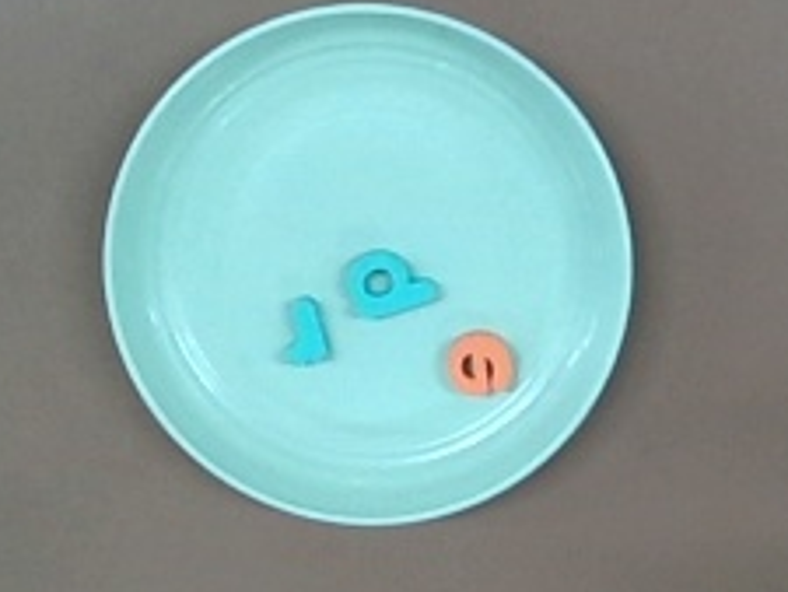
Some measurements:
**Question:** Measure the width of the blue plate near column 369, row 267 from the image.
**Answer:** Around 19.7 centimetres

